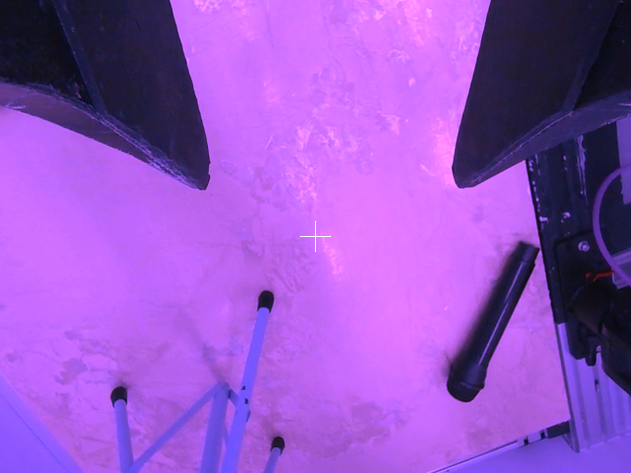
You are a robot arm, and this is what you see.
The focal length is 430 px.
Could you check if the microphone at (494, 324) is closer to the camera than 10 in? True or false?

false

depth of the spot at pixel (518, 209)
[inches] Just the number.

20.7

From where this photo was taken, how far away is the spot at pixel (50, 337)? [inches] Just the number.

21.2

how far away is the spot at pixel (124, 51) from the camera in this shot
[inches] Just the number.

3.5

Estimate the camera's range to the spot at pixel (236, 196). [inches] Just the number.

19.3

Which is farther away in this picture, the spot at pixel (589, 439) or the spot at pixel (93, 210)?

spot at pixel (589, 439)

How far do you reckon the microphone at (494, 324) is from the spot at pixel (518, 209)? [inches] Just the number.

6.0

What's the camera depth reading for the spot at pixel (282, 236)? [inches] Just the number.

20.3

